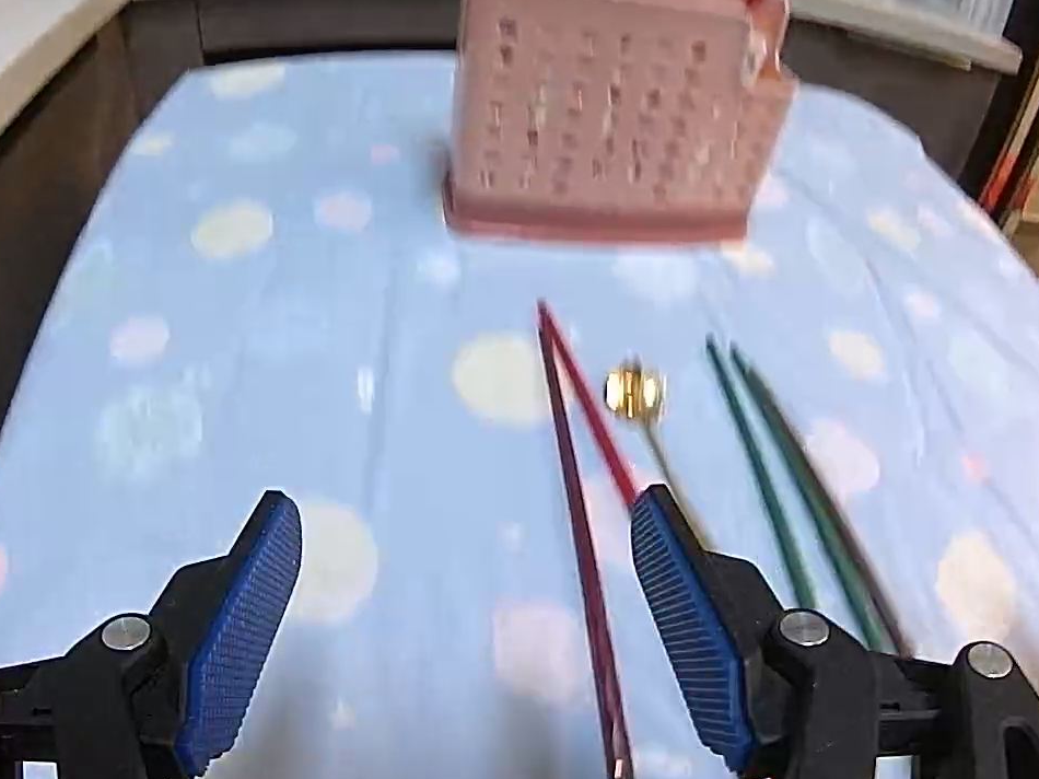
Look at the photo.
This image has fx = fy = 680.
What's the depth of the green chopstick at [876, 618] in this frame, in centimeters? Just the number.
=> 21.1
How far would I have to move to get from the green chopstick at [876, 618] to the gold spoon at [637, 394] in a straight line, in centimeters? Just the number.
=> 14.3
